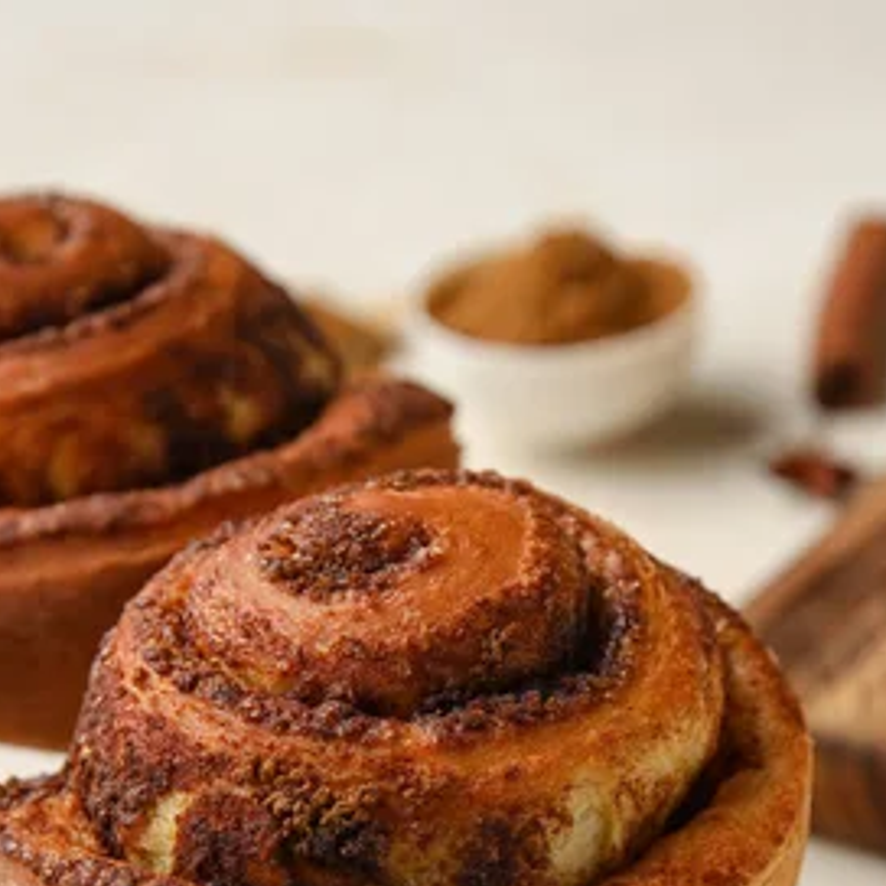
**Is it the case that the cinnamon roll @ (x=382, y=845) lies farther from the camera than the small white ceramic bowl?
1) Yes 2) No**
2) No

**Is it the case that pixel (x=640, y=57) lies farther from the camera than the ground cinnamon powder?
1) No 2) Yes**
2) Yes

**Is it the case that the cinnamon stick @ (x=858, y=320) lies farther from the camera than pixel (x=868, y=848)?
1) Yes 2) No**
1) Yes

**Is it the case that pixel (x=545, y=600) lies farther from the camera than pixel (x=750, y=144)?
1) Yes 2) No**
2) No

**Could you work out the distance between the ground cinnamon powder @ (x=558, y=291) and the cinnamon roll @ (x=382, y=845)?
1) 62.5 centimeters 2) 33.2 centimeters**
2) 33.2 centimeters

